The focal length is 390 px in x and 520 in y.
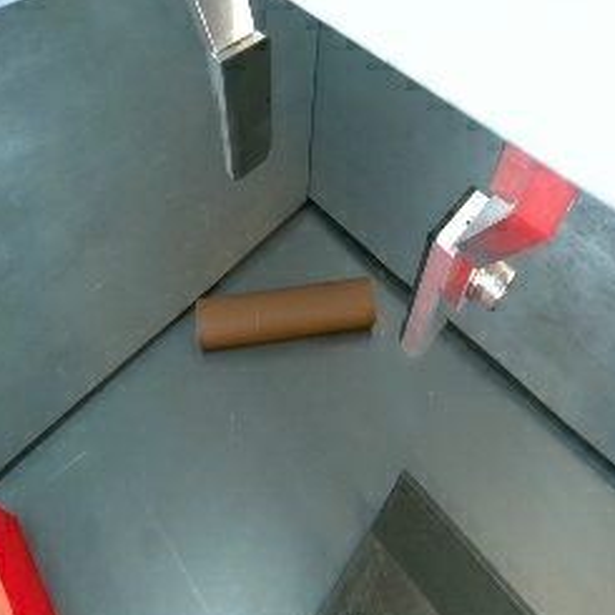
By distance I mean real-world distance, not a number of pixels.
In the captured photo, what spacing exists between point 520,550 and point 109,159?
37.2cm

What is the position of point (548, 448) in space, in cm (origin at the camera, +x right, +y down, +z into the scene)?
(18.2, 8.0, 29.8)

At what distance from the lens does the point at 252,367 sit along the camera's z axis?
328mm

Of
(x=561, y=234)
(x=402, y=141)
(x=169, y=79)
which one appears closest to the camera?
(x=561, y=234)

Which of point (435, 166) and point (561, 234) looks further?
point (435, 166)

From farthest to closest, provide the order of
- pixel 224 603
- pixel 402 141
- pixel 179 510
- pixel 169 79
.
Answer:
pixel 402 141
pixel 169 79
pixel 179 510
pixel 224 603

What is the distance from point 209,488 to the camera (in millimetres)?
281

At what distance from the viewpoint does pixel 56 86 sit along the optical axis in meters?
0.289

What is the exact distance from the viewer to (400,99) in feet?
1.206

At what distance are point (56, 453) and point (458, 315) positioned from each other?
0.331 meters

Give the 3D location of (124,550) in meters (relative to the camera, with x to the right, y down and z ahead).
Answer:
(-0.124, 0.124, 0.260)

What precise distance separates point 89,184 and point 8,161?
5.2cm

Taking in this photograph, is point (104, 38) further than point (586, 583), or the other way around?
point (104, 38)

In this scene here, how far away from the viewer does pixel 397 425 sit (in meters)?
0.305

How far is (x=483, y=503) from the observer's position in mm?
278

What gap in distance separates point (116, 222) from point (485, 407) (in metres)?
0.317

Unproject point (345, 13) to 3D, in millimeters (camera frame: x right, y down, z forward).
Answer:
(8, -44, 79)

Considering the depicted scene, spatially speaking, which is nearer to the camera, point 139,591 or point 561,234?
point 139,591

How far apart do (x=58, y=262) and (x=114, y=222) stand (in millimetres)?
47

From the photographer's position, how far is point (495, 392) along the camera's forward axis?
1.046 ft

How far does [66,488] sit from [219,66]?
0.259 m

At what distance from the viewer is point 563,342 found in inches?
11.77

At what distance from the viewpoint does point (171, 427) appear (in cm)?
30.2
